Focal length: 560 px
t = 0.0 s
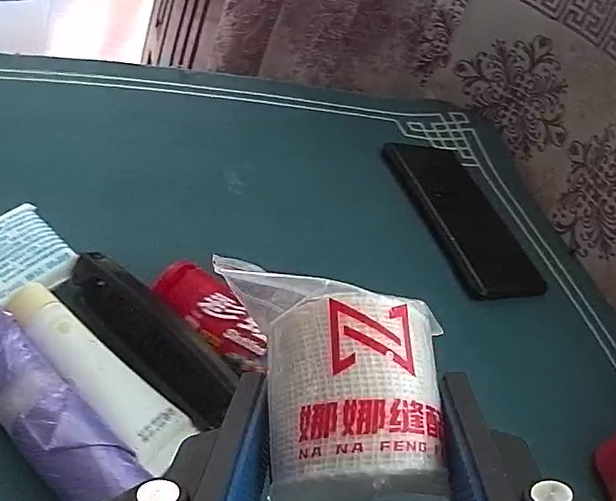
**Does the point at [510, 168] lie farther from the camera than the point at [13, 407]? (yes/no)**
Yes

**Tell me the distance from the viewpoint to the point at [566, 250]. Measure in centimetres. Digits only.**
45.5

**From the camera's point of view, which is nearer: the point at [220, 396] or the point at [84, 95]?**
point at [220, 396]

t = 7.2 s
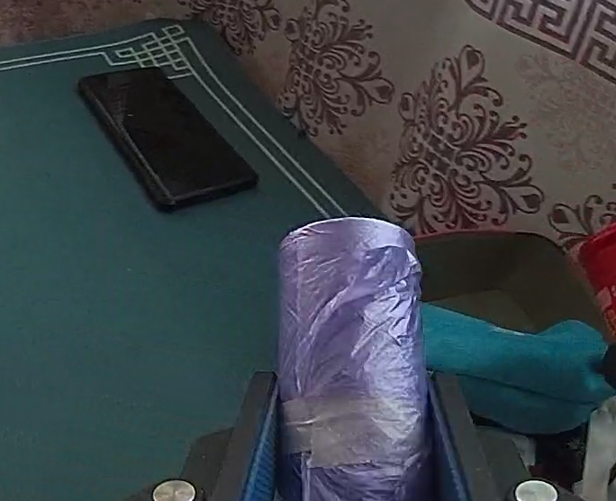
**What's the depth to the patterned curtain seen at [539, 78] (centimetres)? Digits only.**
30.0

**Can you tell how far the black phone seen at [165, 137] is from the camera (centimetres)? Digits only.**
38.6

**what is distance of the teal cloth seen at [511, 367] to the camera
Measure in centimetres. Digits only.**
23.7

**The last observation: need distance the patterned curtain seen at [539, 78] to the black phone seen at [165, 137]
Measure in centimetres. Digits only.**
25.7

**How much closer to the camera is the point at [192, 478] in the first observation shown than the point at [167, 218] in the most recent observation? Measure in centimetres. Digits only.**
26.0

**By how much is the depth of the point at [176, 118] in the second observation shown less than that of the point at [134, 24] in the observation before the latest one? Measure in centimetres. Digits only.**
212.2

